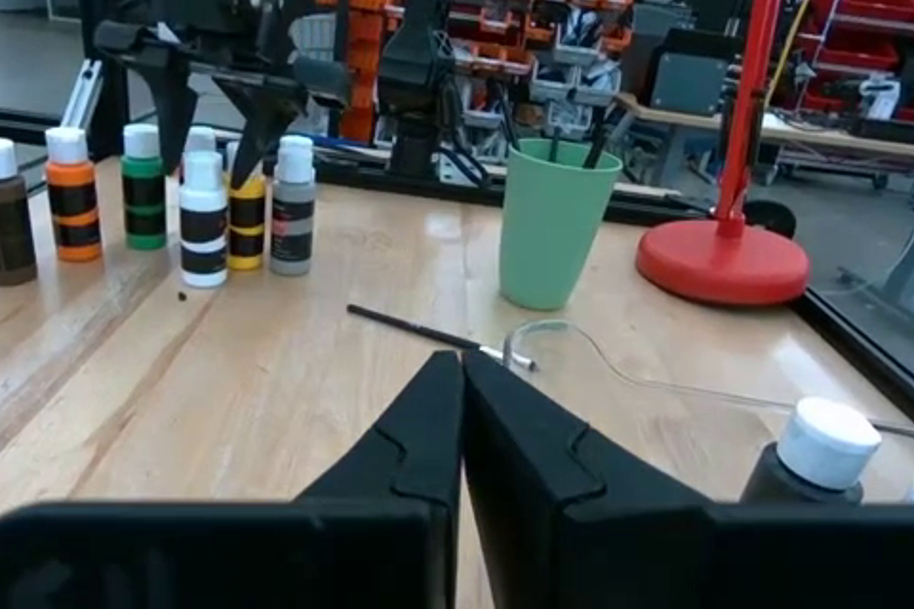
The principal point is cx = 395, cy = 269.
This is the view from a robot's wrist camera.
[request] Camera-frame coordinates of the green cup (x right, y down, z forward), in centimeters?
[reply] [11.7, -5.9, 45.0]
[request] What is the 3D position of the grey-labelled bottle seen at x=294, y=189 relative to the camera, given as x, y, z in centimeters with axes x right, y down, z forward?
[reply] [-7.9, -6.4, 48.0]
